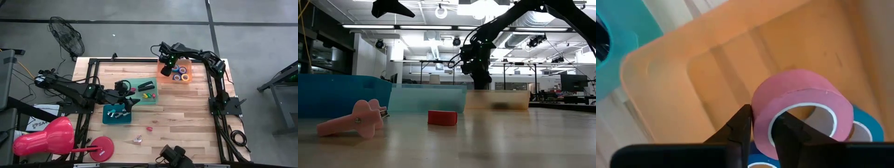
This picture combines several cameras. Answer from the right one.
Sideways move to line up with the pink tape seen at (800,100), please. 0.8 inches right.
